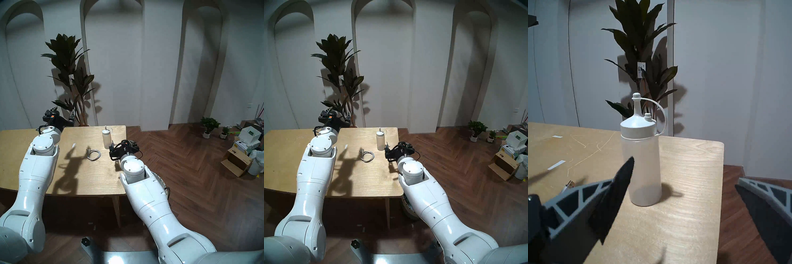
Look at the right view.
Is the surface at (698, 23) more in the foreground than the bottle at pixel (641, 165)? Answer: no
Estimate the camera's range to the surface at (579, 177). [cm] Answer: around 32.1cm
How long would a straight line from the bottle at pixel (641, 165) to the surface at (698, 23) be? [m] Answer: around 1.616m
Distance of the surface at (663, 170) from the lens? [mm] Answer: around 326mm
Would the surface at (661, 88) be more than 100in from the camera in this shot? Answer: no
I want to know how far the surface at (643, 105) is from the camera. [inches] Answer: around 56.3in
